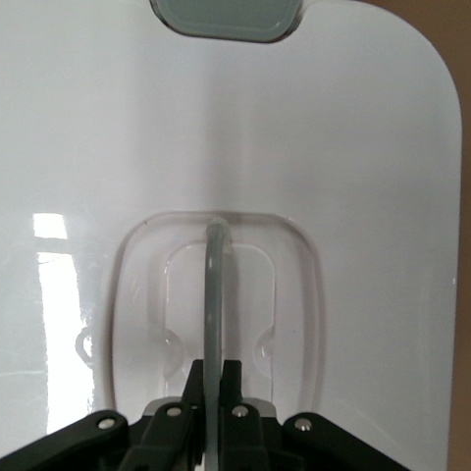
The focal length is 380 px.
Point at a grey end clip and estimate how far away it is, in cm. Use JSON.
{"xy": [225, 18], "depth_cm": 21.8}
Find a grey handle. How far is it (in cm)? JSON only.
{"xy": [215, 294], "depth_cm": 18.6}
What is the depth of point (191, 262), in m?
0.220
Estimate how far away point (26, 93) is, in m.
0.204
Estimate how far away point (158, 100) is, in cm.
21.6
